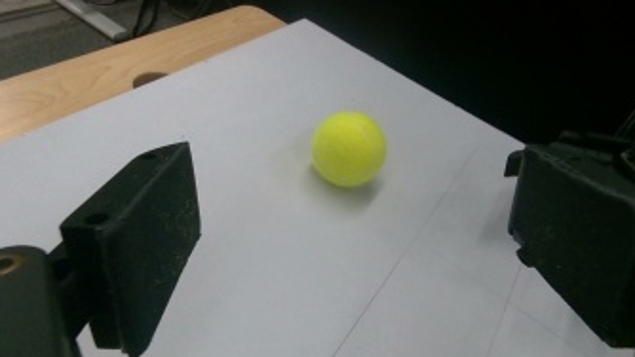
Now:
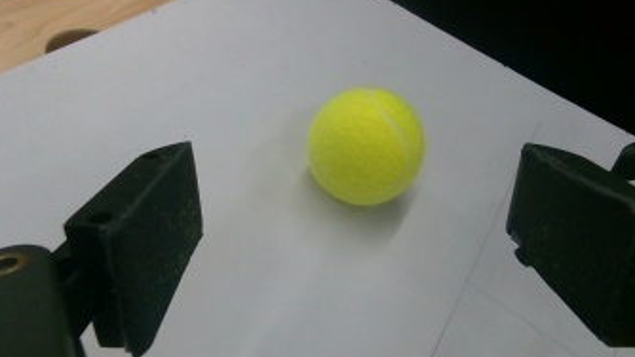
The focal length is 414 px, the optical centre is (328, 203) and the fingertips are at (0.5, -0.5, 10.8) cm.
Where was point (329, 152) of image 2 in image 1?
[325, 149]
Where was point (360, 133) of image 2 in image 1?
[344, 136]
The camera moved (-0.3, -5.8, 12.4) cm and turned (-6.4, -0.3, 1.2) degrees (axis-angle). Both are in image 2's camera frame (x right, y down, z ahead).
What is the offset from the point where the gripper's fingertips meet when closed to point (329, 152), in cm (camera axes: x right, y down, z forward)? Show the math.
In image 1: (325, 149)
Lens distortion: small
Corrected for the turn = (325, 149) rotated by (6.4, 0.3, -1.2) degrees = (325, 101)
Shift in y = 101 − 152 = -51 px
Pixels from centre = 101 − 203 = -102 px
Depth = (focal length × move down − pixels from centre × move ahead) / shift = (414 × (-5.8) − (-102) × 12.4) / (-51) = (-2401.2 − (-1264.8)) / (-51) = -1136.4 / (-51) = 22.3 cm
Right of the camera = (x − centre x) × depth / focal length = (329 − 328) × 22.3 / 414 = 0.1 cm
Down from the camera = (y − centre y) × depth / focal length = (152 − 203) × 22.3 / 414 = -2.7 cm
Offset = (right, down, depth) − fingertips = (0.1, -2.7, 22.3) − (0.5, -0.5, 10.8) = (-0.4, -2.2, 11.5) cm
Between the fingers? no
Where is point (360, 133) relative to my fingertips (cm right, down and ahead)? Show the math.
In image 1: (344, 136)
Lens distortion: small
Corrected for the turn = (344, 136) rotated by (6.4, 0.3, -1.2) degrees = (345, 87)
Shift in y = 87 − 133 = -46 px
Pixels from centre = 87 − 203 = -116 px
Depth = (focal length × move down − pixels from centre × move ahead) / shift = (414 × (-5.8) − (-116) × 12.4) / (-46) = (-2401.2 − (-1438.4)) / (-46) = -962.8 / (-46) = 20.9 cm
Right of the camera = (x − centre x) × depth / focal length = (360 − 328) × 20.9 / 414 = 1.6 cm
Down from the camera = (y − centre y) × depth / focal length = (133 − 203) × 20.9 / 414 = -3.5 cm
Offset = (right, down, depth) − fingertips = (1.6, -3.5, 20.9) − (0.5, -0.5, 10.8) = (1.1, -3.0, 10.1) cm
Between the fingers? no
